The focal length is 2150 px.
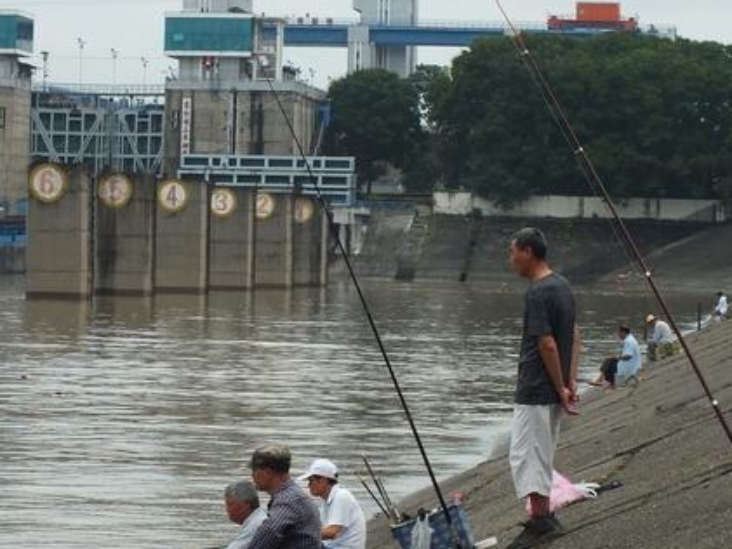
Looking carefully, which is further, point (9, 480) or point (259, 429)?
point (259, 429)

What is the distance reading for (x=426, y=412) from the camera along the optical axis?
31616 mm

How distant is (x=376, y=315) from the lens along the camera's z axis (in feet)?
218

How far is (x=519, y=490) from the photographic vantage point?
38.2 ft

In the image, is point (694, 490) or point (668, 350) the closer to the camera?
point (694, 490)

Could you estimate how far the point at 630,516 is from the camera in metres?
12.3

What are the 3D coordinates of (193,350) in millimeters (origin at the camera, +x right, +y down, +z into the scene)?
(-3864, 1698, 48143)

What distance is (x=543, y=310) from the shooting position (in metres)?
11.2

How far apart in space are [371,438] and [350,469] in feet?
13.0

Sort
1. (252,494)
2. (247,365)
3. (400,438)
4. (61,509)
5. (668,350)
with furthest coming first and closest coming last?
(247,365) → (668,350) → (400,438) → (61,509) → (252,494)

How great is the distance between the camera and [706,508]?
11.6 meters

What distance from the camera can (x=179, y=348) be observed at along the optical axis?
48890 mm

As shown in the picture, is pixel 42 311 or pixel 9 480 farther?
pixel 42 311

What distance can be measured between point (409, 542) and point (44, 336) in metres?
40.8

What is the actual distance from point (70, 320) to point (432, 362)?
67.2 ft

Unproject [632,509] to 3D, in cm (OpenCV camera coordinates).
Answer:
(157, 139, 1265)

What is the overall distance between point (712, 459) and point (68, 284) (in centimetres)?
6226

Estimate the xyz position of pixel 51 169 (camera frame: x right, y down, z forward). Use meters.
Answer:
(-11.18, -3.74, 76.20)

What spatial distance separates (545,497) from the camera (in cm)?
1181

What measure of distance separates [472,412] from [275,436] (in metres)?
5.15

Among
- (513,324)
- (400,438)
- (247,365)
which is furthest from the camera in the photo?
(513,324)

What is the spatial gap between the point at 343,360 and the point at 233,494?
33966 millimetres

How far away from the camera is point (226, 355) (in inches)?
1816
